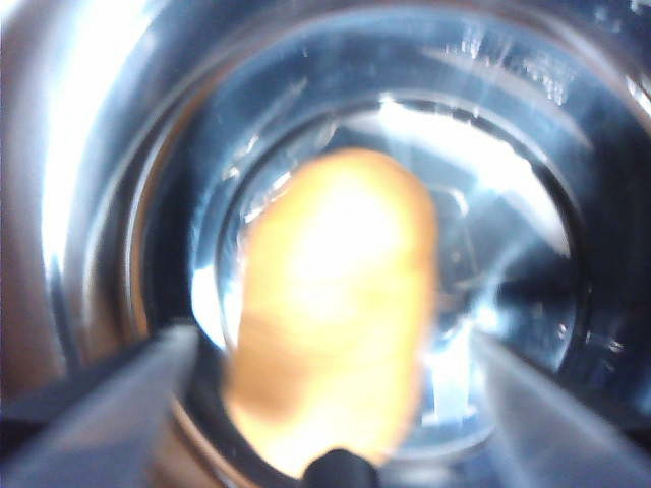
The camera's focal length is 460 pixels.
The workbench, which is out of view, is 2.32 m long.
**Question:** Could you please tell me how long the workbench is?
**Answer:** The workbench is 2.32 m long.

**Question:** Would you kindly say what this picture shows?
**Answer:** The picture shows a blurry close-up of a rounded yellow-orange object in what looks like a shiny round metal container.

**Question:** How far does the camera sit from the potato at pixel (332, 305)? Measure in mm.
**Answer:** Roughly 114 mm.

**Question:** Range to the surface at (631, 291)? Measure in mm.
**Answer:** I'd say 159 mm.

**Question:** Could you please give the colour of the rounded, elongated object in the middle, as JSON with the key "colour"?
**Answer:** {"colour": "yellow-orange"}

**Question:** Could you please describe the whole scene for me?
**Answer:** A blurry, rounded, elongated yellow-orange object sits in the middle of the view, inside what looks like a shiny round metal container. Bright reflections run around the curved metal surfaces. Blurred parts of what appears to be a gripper reach in from the lower edges.

